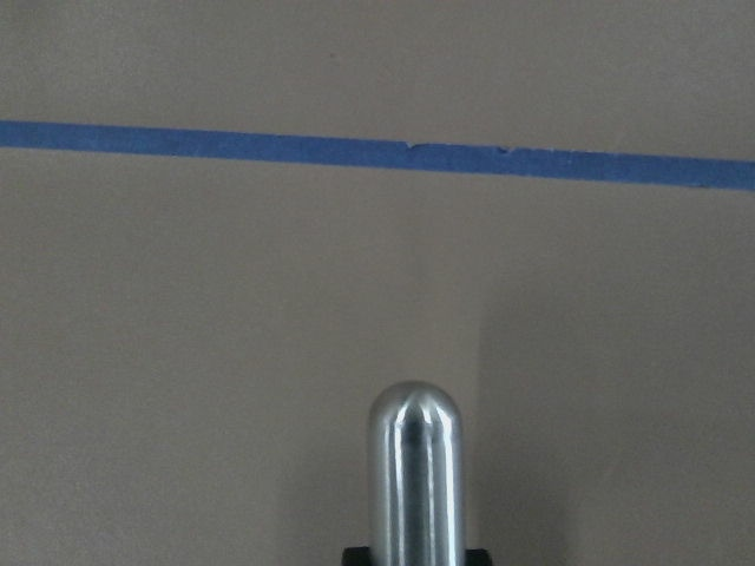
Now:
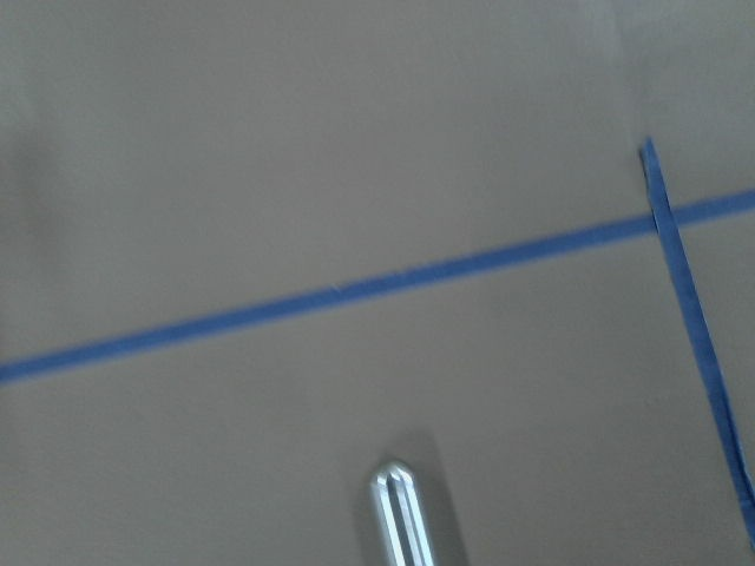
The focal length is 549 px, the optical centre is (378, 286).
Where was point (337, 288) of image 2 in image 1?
[406, 146]
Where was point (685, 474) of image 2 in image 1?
out of view
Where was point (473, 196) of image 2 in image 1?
[643, 67]
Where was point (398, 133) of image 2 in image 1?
out of view
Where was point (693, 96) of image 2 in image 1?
out of view
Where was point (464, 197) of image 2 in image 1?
[629, 65]
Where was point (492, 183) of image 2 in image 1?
[677, 56]
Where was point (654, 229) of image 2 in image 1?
out of view
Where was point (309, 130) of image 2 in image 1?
out of view
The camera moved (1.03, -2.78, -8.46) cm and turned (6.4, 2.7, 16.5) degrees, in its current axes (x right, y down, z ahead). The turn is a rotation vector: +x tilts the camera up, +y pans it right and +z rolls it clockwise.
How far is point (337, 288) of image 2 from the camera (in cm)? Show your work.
In image 1: (406, 146)
Lens distortion: small
Without the rotation = (406, 146) rotated by (-6.4, -2.7, -16.5) degrees = (349, 210)
Disparity in y = 210 - 288 = -78 px
Pixels from centre = 210 - 286 = -76 px
Depth = (focal length * move down - pixels from centre * move ahead) / disparity = (549 * (-2.78) - (-76) * (-8.46)) / (-78) = (-1526.22 - 642.96) / (-78) = -2169.18 / (-78) = 27.8 cm
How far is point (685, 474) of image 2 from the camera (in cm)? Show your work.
In image 1: out of view, so can't triangulate
Estimated depth: about 26.3 cm
